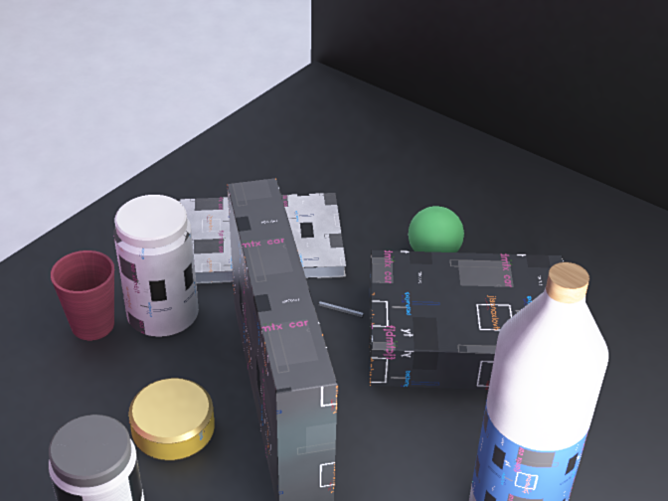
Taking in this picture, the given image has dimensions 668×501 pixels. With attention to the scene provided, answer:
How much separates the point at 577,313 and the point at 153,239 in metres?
0.463

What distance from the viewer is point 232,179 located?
138.4 centimetres

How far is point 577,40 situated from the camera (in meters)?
1.309

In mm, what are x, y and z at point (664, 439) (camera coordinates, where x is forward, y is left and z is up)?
(1069, -337, -193)

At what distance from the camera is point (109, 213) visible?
4.351 ft

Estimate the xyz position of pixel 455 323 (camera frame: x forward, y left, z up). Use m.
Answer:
(1.107, -0.130, -0.078)

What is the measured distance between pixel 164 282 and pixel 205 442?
0.588ft

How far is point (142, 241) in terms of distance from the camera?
3.499ft

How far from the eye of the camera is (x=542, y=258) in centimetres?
118.8

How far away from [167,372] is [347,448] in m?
0.219

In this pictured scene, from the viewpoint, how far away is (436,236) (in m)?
1.222

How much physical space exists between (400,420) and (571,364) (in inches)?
12.18

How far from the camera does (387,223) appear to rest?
4.335ft

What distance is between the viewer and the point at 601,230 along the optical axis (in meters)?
1.319

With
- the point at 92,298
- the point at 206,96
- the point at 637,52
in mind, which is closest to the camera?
the point at 92,298

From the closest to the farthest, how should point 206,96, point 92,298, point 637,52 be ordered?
point 92,298
point 637,52
point 206,96

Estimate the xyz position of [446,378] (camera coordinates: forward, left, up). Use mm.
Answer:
(1103, -120, -136)

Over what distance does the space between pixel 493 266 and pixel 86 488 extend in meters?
0.537

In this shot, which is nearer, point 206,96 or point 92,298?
point 92,298

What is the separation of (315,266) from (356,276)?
0.172ft

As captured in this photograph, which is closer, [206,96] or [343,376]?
[343,376]

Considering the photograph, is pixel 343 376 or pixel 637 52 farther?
pixel 637 52

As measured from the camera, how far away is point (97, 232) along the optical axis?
1297mm
